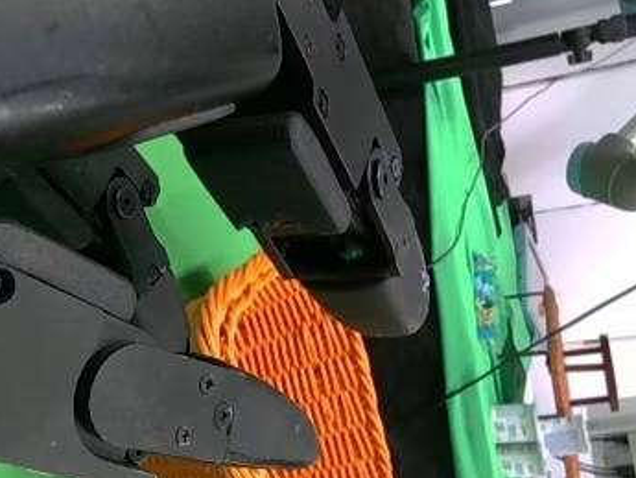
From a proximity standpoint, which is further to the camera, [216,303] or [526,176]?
[526,176]

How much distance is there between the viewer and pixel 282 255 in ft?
0.50

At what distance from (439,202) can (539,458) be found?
0.38 meters

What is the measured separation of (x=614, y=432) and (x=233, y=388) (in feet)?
4.81

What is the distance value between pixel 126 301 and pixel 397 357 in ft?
2.75

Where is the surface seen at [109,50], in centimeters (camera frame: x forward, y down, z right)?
(7.7, -2.0, -2.2)

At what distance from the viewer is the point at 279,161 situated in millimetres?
114

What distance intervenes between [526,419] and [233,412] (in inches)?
35.82

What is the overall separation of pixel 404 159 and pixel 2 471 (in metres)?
0.65

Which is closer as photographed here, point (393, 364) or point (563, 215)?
point (393, 364)

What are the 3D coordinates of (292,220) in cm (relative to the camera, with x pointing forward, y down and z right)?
(12.6, -0.3, -0.5)

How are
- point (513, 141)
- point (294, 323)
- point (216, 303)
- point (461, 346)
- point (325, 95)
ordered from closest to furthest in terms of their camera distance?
1. point (325, 95)
2. point (216, 303)
3. point (294, 323)
4. point (461, 346)
5. point (513, 141)

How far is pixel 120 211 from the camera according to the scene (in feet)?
0.40

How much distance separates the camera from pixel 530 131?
5.788ft

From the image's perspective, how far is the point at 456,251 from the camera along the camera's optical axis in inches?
35.66

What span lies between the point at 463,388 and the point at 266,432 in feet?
2.69

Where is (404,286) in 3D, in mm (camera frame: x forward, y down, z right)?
(151, 10, 18)

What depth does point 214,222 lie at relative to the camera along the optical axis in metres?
0.45

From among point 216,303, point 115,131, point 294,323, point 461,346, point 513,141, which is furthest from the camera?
point 513,141

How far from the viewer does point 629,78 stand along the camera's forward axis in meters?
1.67

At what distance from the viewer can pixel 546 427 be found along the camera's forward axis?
97.1 centimetres

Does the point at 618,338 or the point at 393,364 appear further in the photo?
the point at 618,338

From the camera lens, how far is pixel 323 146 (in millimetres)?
122
